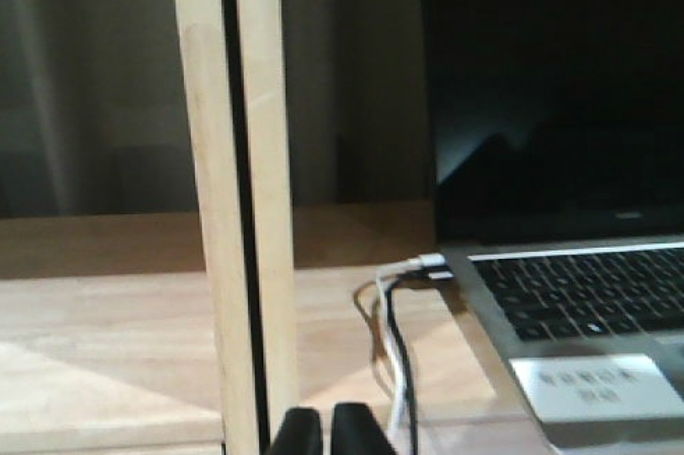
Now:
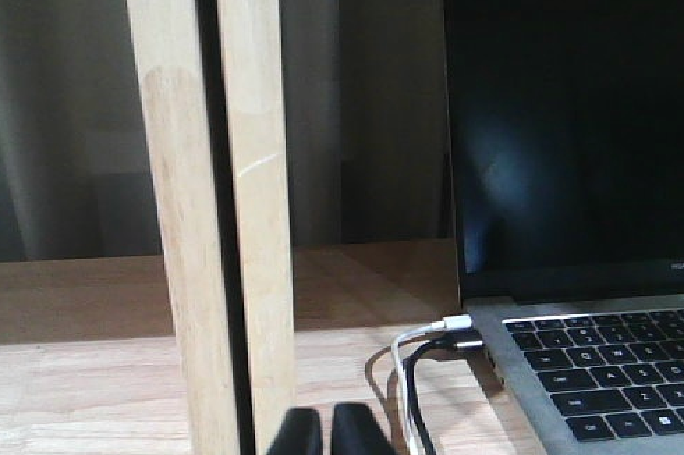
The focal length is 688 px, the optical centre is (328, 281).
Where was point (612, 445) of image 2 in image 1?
[549, 344]
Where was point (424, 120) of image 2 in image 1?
[411, 97]
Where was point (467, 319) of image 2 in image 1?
[439, 257]
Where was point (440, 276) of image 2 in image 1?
[422, 229]
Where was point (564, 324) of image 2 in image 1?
[521, 261]
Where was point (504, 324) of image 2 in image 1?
[471, 261]
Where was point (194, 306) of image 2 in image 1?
[216, 209]
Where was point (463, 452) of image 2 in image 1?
[430, 353]
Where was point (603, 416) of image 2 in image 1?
[545, 325]
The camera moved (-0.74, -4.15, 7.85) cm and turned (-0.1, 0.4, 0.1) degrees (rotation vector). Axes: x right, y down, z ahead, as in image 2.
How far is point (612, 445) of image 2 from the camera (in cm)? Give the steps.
Same point in image 1: (549, 344)
Lens distortion: small
Without the rotation = (549, 344) rotated by (0.1, -0.4, -0.1) degrees = (544, 342)
Disparity in y = 342 - 445 = -103 px
Pixels from centre = 342 - 281 = 61 px
Depth = (focal length * move down - pixels from centre * move ahead) / disparity = (688 * (-4.15) - 61 * 7.85) / (-103) = (-2855.2 - 478.85) / (-103) = -3334.05 / (-103) = 32.4 cm
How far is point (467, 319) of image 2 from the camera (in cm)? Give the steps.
Same point in image 1: (439, 257)
Lens distortion: small
Without the rotation = (439, 257) rotated by (0.1, -0.4, -0.1) degrees = (434, 256)
Disparity in y = 256 - 319 = -63 px
Pixels from centre = 256 - 281 = -25 px
Depth = (focal length * move down - pixels from centre * move ahead) / disparity = (688 * (-4.15) - (-25) * 7.85) / (-63) = (-2855.2 - (-196.25)) / (-63) = -2658.95 / (-63) = 42.2 cm
